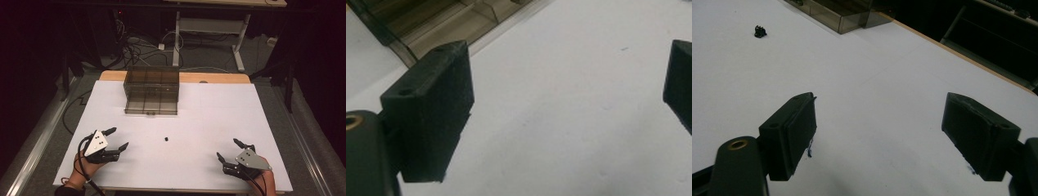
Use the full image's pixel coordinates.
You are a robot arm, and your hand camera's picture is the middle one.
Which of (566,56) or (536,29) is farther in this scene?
(536,29)

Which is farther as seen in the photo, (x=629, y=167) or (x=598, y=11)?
(x=598, y=11)

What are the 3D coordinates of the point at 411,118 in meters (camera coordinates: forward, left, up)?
(0.077, 0.027, -0.005)

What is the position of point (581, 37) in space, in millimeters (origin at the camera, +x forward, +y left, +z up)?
(211, -47, 46)

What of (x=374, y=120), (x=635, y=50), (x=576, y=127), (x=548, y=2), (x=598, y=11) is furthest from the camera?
(x=548, y=2)

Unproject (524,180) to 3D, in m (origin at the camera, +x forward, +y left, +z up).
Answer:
(0.153, -0.003, -0.043)

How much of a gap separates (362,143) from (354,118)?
0.041ft

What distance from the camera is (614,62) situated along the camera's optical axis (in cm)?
18.6

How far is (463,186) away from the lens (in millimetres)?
162

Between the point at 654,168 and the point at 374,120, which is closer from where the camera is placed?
the point at 374,120

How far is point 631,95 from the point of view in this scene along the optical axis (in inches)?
6.53

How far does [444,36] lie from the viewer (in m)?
0.226

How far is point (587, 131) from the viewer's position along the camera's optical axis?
0.160m

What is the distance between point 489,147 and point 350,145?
0.354ft

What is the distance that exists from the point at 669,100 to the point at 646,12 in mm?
133

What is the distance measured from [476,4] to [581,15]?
8.5cm

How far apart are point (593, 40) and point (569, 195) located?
115 mm

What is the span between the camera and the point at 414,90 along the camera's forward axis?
78 millimetres

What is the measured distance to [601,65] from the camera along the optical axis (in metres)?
0.188

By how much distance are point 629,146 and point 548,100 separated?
0.058m

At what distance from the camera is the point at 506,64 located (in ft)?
0.709

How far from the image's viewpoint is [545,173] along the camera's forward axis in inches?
5.97

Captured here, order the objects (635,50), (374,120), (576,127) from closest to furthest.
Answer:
(374,120)
(576,127)
(635,50)
